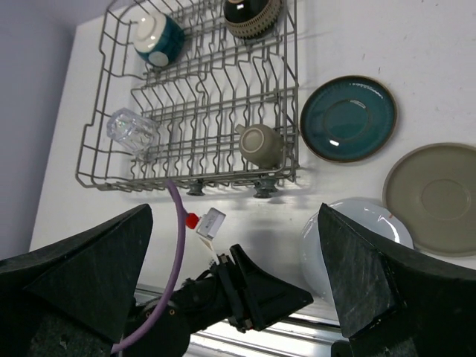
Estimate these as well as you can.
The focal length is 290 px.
- Suppose a robot drags the teal plate near 349,115 a little to the left. Relative to the image, is that toward the centre or away from the centre?
= toward the centre
- Does a leftward nudge carry the teal plate near 349,115 toward the centre or away from the centre of the image?
= toward the centre
